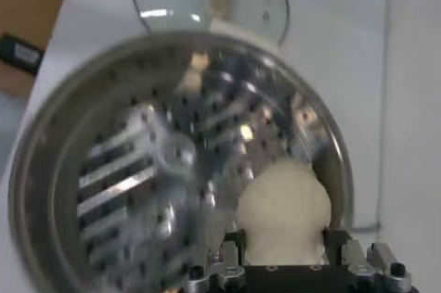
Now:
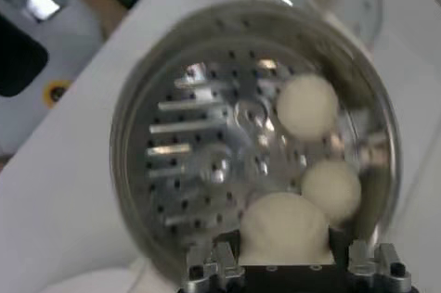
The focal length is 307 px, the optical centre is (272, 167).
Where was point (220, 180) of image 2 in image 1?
[168, 232]
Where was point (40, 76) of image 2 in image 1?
out of view
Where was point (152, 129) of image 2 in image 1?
[80, 208]
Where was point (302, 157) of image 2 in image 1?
[247, 171]
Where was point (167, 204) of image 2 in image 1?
[125, 276]
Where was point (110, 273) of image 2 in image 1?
out of view
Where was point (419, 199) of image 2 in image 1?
[391, 156]
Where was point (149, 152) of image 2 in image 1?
[85, 233]
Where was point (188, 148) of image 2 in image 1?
[124, 214]
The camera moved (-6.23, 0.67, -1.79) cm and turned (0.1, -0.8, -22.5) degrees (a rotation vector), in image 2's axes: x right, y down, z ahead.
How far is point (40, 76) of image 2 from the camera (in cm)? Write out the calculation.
Match in image 1: out of view, so can't triangulate
Depth by eye ~ 82.8 cm
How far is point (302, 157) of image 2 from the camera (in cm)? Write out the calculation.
Match in image 1: (247, 171)
Lens distortion: small
Corrected for the turn = (247, 171) rotated by (-0.1, 0.8, 22.5) degrees = (251, 162)
Disparity in x = 251 - 302 = -51 px
Pixels from centre = 251 - 272 = -21 px
Depth = (focal length * move right - pixels from centre * move ahead) / disparity = (307 * (-6.23) - (-21) * (-1.79)) / (-51) = (-1912.61 - 37.59) / (-51) = -1950.2 / (-51) = 38.2 cm
